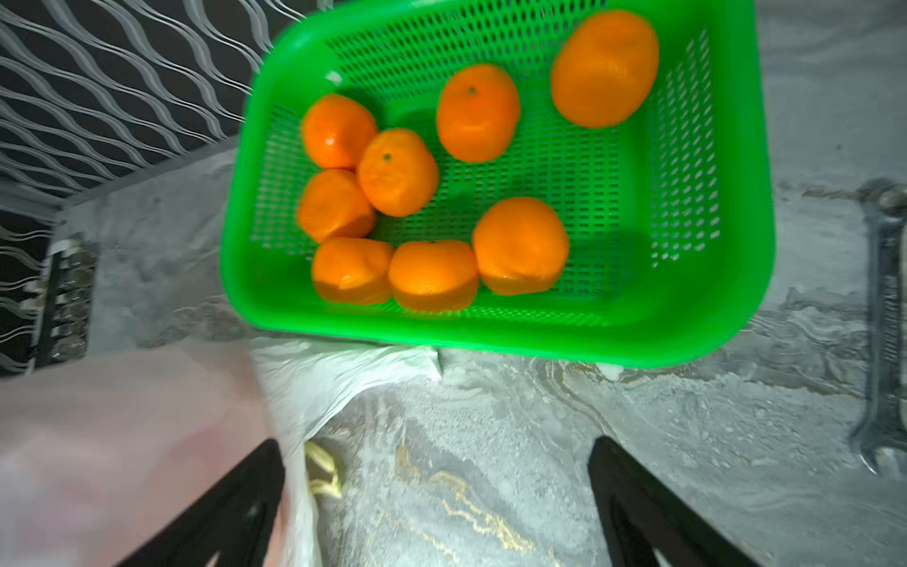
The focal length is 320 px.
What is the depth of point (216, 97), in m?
0.415
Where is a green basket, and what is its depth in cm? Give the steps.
Location: (656, 187)
Opposite edges: (233, 183), (769, 183)
Apparent size = 769 - 233 = 536 px
Physical size ≈ 37.6 cm
Depth = focal length · physical size / apparent size = 320 · 37.6 / 536 = 22.4 cm
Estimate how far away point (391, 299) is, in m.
0.266
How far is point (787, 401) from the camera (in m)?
0.221
